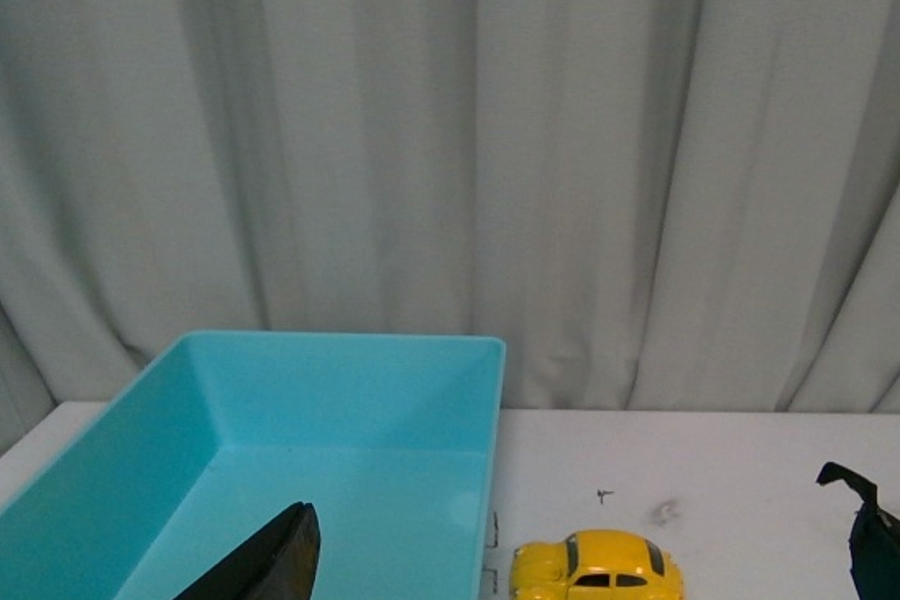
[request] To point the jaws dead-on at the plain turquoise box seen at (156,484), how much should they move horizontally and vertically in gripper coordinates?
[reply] It's 24.9 cm left and 21.8 cm down in the gripper's frame.
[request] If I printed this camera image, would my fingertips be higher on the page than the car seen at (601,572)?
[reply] Yes.
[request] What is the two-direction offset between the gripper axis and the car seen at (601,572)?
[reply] To center the car seen at (601,572) on the tool axis, the gripper moves 4.3 cm right and 21.7 cm down.
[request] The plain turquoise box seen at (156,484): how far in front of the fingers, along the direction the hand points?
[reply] Around 26.6 cm to go.
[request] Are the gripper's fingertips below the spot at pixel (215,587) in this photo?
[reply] No.
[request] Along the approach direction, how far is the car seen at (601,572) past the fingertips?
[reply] 18.8 cm.
